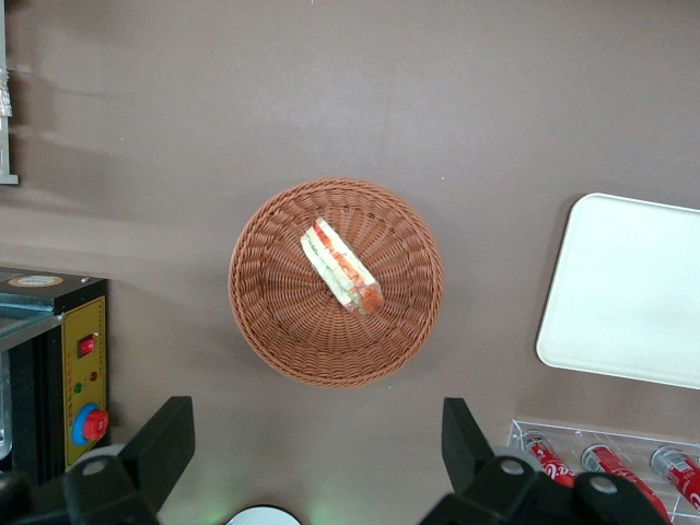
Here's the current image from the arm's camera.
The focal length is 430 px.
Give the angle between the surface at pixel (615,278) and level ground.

1°

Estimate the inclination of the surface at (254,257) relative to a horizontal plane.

58°

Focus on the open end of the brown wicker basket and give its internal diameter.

27.3 centimeters

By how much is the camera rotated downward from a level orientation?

79°

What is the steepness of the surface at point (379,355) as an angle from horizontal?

53°

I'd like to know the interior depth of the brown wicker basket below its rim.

4.5 centimeters

